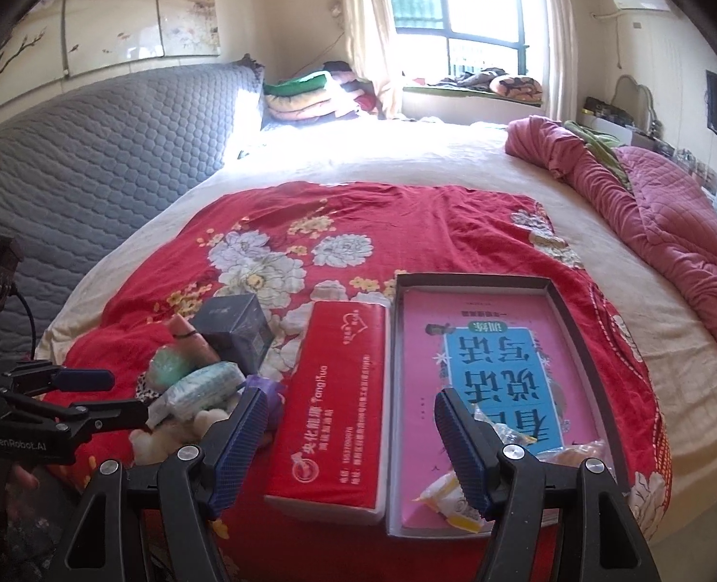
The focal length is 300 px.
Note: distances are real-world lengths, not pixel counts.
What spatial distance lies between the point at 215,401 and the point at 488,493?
236mm

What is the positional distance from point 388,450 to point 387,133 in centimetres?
141.5

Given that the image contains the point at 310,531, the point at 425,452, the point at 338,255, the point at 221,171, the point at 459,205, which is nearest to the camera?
the point at 310,531

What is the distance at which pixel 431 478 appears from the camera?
21.1 cm

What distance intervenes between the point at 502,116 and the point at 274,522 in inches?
126.44

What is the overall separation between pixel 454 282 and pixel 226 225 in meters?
0.515

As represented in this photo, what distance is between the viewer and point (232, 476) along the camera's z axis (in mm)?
72

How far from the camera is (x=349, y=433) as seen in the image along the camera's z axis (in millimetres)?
175

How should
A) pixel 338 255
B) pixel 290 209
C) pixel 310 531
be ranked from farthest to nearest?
1. pixel 290 209
2. pixel 338 255
3. pixel 310 531

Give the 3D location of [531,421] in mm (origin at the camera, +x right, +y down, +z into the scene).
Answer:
(171, 124, 236)

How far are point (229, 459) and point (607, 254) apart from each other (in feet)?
2.273

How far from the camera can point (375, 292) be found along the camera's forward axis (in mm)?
406

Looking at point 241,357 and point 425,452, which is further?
point 241,357

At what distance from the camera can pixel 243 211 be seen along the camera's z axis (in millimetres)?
664

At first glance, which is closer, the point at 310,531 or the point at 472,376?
the point at 310,531

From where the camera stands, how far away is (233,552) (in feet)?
0.557

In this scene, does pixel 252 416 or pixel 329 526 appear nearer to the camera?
pixel 252 416

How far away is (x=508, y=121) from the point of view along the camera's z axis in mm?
2311

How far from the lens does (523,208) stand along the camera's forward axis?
0.583 m

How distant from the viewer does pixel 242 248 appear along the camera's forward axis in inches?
21.93

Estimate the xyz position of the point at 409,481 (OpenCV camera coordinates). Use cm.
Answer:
(4.4, 15.9, 21.1)

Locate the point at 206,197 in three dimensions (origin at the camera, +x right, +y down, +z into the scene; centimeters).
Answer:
(-47.7, -30.4, 82.6)

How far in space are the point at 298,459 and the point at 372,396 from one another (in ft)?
0.220
